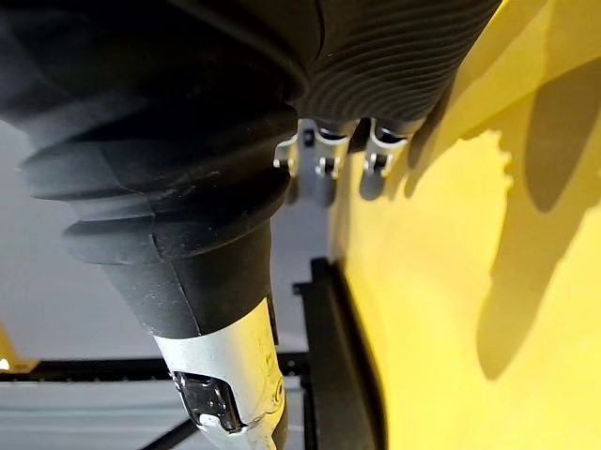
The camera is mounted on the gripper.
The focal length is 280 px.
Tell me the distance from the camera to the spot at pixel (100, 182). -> approx. 0.047 m
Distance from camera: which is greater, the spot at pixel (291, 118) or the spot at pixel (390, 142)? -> the spot at pixel (390, 142)
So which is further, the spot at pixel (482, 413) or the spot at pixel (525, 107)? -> the spot at pixel (482, 413)
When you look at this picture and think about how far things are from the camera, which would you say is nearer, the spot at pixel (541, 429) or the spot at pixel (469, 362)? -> the spot at pixel (541, 429)
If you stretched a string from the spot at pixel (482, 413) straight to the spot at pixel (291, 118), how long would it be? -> approx. 0.117 m
